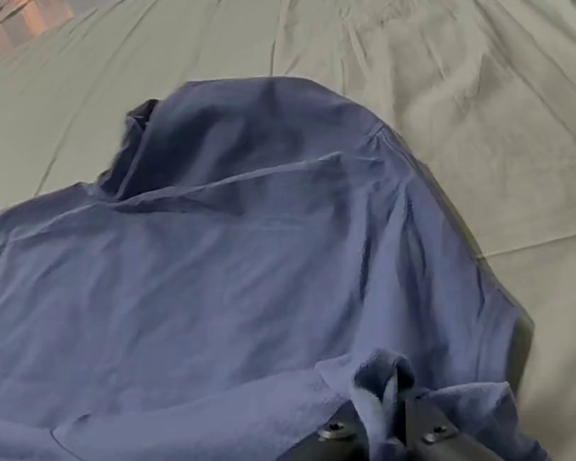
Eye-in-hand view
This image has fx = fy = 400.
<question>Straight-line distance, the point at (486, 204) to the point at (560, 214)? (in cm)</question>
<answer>4.9</answer>
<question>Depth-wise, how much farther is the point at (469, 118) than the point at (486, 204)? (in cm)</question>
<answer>4.5</answer>
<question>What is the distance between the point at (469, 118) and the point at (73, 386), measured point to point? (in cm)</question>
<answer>34.1</answer>
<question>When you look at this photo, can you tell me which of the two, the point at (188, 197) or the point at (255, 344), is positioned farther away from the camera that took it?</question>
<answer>point at (188, 197)</answer>
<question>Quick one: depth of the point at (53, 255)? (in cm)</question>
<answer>30.3</answer>
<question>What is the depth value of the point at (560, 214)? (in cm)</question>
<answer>20.8</answer>
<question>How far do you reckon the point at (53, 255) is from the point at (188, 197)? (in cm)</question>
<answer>13.3</answer>
